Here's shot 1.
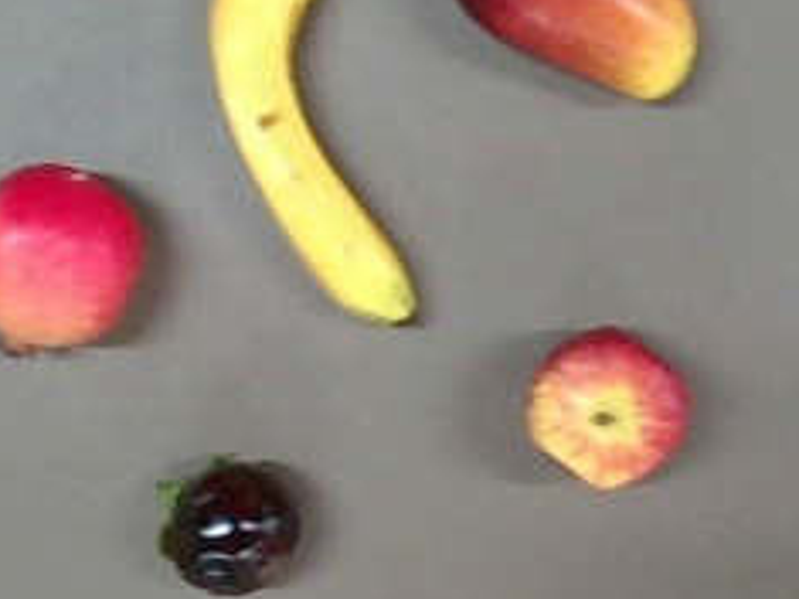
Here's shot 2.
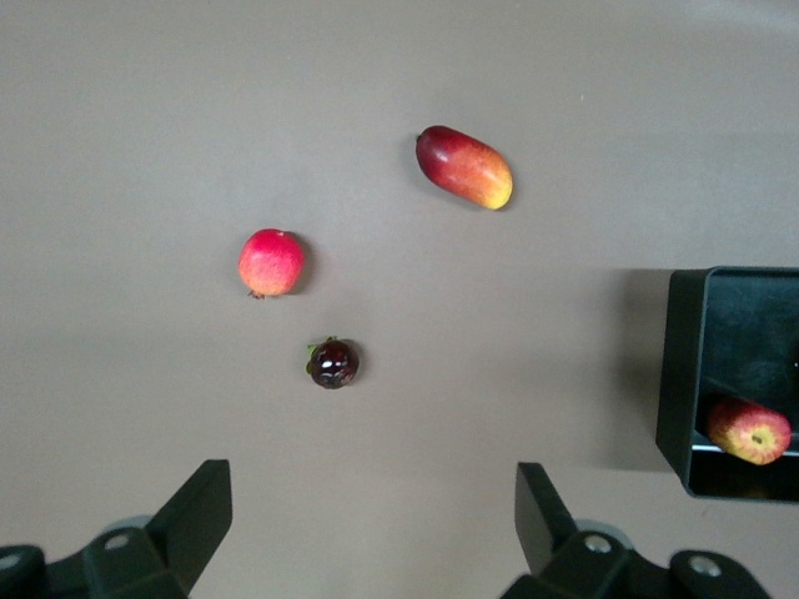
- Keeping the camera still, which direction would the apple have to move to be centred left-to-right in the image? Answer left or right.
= left
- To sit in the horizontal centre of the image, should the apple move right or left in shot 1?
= left
